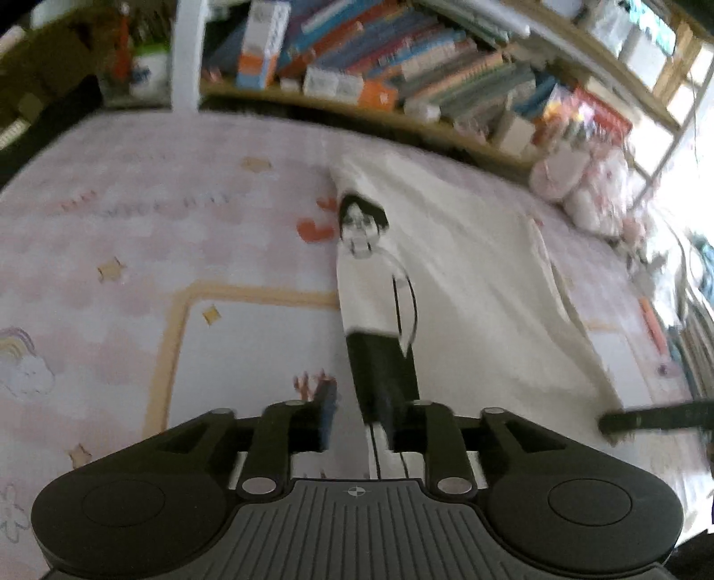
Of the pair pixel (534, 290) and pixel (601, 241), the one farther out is pixel (601, 241).
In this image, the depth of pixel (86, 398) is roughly 0.144 meters.
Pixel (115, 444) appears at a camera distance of 0.136 meters.
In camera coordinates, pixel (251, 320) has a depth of 0.214 meters.
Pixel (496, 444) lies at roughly 0.076 meters from the camera.
